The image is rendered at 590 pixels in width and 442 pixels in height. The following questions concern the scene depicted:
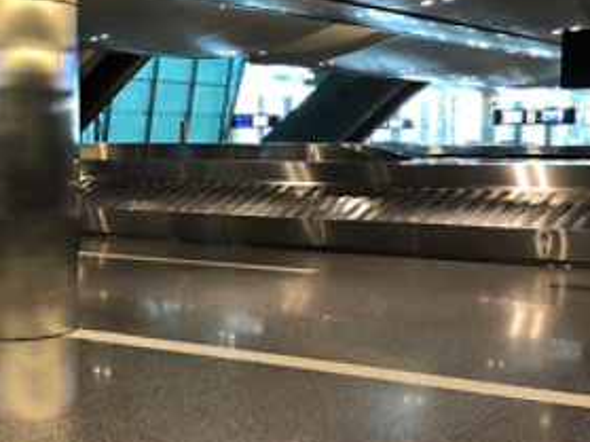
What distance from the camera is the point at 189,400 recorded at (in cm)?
536

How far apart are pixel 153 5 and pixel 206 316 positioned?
43.8 feet

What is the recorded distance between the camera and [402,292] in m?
9.21

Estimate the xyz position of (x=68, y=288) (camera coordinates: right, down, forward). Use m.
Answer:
(-1.94, 0.58, 7.26)

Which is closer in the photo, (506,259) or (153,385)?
(153,385)

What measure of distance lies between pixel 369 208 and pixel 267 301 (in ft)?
15.1

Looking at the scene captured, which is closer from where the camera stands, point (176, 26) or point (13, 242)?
point (13, 242)

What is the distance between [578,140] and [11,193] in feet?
165

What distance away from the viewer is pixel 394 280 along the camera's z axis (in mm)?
10010

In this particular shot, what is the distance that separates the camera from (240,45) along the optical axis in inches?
1047

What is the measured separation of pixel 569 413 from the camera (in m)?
5.34

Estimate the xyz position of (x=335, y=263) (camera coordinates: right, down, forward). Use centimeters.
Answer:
(49, 53, 1130)

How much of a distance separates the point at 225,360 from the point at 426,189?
753 cm

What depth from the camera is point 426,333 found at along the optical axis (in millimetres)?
7342

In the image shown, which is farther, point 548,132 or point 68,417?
point 548,132

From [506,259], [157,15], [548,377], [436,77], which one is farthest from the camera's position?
[436,77]

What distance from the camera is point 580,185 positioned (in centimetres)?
1220

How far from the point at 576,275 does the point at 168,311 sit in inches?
195

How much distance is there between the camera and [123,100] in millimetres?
44256

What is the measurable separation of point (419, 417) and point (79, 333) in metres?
3.26

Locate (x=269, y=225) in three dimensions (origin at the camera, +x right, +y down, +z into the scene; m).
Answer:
(-0.40, 0.05, 13.03)

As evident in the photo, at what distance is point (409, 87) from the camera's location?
44042 millimetres

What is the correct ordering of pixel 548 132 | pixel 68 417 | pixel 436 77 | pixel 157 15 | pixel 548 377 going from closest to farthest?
1. pixel 68 417
2. pixel 548 377
3. pixel 157 15
4. pixel 436 77
5. pixel 548 132
